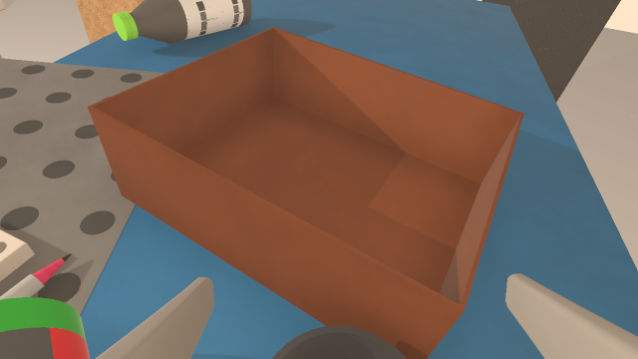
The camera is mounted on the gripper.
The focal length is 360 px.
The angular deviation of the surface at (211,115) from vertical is 0°.
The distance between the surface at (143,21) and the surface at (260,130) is 9 inches.
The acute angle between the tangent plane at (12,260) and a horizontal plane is 89°.
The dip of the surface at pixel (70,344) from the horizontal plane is 68°.
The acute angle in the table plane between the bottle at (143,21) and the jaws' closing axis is 49°.
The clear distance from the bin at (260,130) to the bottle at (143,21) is 6 inches.
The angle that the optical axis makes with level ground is 42°.
